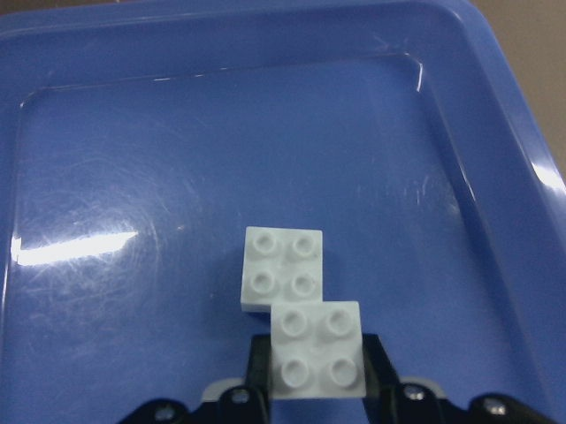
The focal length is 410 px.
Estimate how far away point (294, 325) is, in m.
0.147
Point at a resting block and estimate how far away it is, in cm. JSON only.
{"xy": [281, 272], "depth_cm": 16.6}
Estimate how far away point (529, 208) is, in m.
0.175
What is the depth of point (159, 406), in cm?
10.5
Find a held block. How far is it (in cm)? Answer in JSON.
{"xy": [316, 348], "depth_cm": 14.4}
